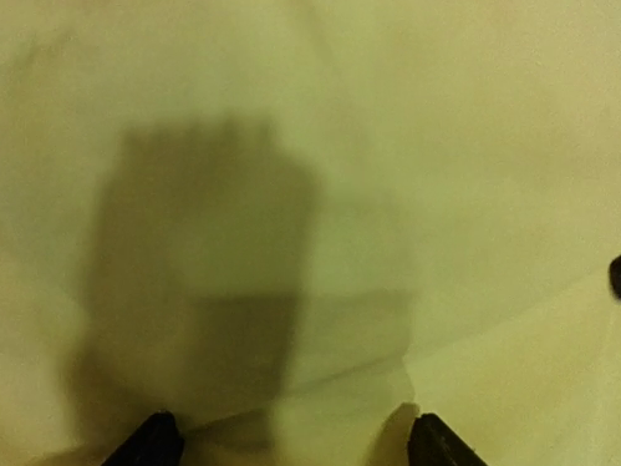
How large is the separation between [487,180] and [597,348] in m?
0.066

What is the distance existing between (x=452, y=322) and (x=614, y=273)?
0.203ft

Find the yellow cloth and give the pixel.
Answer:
(395, 114)

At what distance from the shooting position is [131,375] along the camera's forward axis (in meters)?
0.089

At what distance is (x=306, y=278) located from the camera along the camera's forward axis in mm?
92

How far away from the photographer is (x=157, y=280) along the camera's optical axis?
3.65 inches

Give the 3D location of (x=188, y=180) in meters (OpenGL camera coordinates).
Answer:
(-0.029, 0.013, -0.098)

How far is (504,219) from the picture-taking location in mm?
100

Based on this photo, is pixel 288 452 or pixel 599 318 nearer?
pixel 288 452

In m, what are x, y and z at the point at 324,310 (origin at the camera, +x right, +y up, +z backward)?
(0.003, -0.017, -0.092)

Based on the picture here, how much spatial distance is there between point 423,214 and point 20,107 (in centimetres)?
10.7

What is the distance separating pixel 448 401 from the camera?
0.093 metres

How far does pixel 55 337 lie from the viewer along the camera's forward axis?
8.9 centimetres

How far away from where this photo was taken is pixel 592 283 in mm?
109

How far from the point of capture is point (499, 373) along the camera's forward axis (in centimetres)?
9.6

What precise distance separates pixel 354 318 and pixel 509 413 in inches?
2.00

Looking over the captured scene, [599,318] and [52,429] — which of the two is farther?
[599,318]
